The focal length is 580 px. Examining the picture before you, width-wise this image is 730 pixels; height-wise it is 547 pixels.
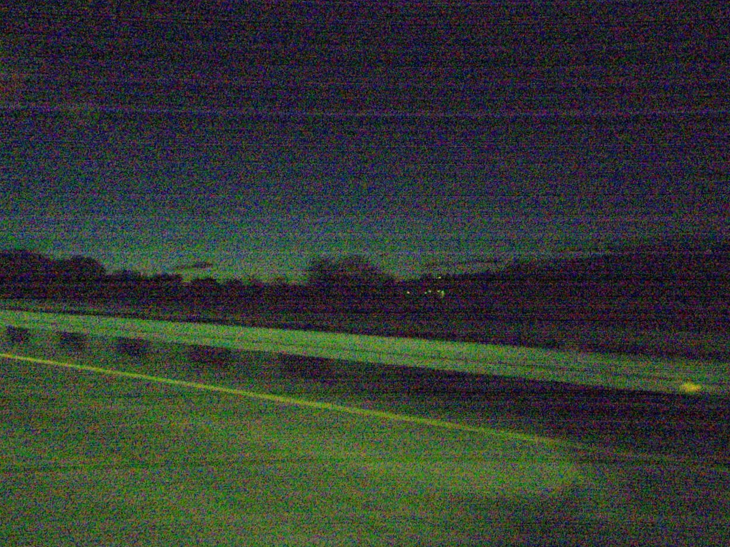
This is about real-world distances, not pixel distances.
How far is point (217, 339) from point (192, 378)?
673 mm

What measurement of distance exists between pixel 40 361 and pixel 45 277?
26261 mm

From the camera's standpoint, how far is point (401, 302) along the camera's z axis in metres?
48.1

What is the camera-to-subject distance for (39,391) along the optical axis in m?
7.50

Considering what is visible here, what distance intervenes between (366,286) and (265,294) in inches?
311

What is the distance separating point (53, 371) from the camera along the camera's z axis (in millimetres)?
8987

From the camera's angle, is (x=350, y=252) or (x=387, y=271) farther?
(x=387, y=271)

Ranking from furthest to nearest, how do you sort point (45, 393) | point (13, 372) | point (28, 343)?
point (28, 343)
point (13, 372)
point (45, 393)

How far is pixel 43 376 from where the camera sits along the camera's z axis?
8595 mm

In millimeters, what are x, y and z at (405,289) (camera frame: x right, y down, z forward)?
(3440, 1340, 49069)

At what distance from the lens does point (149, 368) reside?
9.04 m

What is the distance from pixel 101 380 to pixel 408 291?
136 feet

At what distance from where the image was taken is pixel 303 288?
136 ft

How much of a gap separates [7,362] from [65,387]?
281 cm

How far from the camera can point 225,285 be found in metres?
36.8

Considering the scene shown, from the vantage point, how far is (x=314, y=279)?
45.9 m

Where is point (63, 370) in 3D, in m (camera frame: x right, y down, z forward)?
(-4.32, 1.35, 9.11)

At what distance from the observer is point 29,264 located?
33851mm

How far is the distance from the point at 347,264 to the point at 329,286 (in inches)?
131

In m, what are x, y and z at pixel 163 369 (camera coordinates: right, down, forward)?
(-2.92, 1.35, 9.00)

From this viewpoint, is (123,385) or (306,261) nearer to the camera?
(123,385)

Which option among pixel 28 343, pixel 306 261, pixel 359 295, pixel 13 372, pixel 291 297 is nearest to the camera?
pixel 13 372

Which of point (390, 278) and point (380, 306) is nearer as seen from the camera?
point (380, 306)
